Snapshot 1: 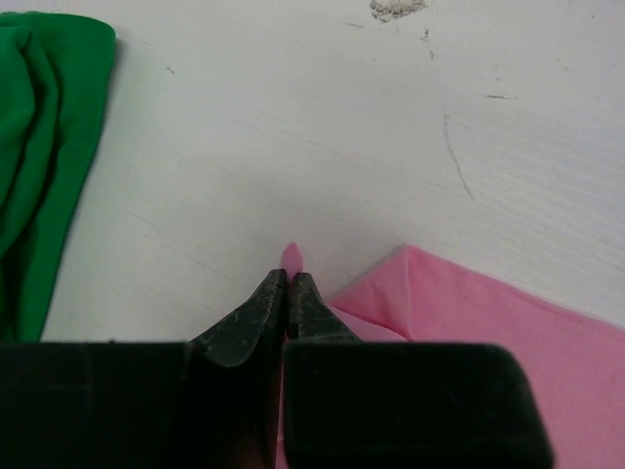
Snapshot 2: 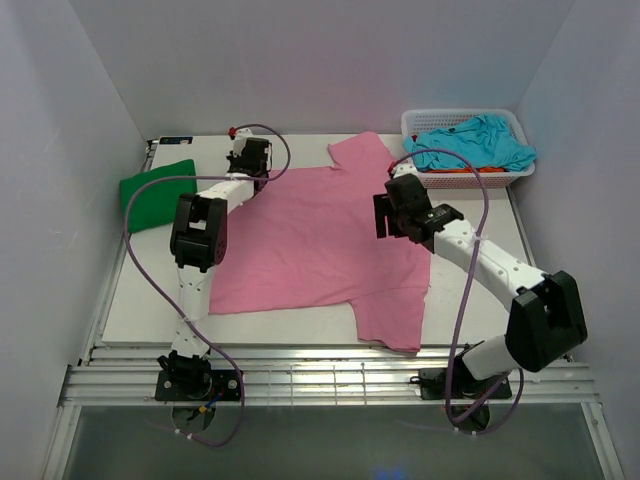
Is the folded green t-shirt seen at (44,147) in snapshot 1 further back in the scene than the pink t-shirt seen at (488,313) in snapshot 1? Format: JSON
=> {"value": true}
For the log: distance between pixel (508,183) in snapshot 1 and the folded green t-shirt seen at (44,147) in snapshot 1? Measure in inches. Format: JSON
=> {"value_in": 8.5}
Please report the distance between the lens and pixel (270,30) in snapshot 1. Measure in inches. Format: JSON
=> {"value_in": 7.8}
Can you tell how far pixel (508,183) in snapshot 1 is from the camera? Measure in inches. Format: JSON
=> {"value_in": 6.4}
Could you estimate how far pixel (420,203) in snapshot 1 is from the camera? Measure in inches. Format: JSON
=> {"value_in": 6.7}
